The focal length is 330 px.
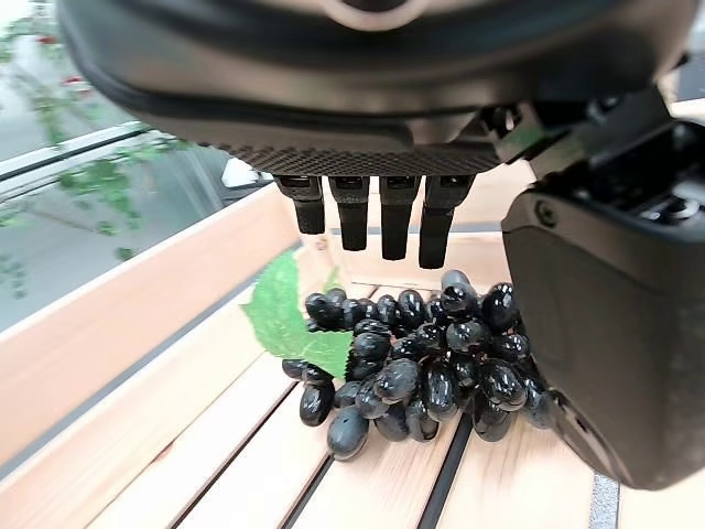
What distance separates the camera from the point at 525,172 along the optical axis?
233 millimetres

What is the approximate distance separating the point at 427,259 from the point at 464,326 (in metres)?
0.065

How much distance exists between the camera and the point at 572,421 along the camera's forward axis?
0.314ft

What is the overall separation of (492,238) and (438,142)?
22.1 cm

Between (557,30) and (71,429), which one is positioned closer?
(557,30)

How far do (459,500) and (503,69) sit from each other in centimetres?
18.8

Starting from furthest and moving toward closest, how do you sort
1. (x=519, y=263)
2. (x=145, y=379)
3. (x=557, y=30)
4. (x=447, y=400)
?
1. (x=145, y=379)
2. (x=447, y=400)
3. (x=519, y=263)
4. (x=557, y=30)

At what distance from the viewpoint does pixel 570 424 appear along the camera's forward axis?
0.320ft

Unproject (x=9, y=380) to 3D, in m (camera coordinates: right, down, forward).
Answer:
(-0.220, 0.065, 0.200)

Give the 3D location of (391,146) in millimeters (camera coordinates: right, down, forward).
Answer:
(5, -25, 66)

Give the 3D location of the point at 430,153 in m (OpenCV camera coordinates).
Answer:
(0.014, -0.027, 0.073)

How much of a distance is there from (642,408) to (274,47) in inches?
3.81

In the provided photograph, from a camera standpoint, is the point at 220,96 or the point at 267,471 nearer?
the point at 220,96

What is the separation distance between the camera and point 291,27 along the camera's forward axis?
0.046 meters

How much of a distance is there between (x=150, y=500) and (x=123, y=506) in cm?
2.0

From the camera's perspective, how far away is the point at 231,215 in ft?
1.019

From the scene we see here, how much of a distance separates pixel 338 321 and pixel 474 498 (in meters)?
0.138

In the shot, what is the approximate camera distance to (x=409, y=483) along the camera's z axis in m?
0.180

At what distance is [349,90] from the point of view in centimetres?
5.4

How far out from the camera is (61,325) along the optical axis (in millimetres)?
221

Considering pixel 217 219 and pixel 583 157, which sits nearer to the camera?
pixel 583 157

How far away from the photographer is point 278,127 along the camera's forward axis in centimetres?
6.0

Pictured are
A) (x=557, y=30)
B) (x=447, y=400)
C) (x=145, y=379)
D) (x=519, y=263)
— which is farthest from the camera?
(x=145, y=379)
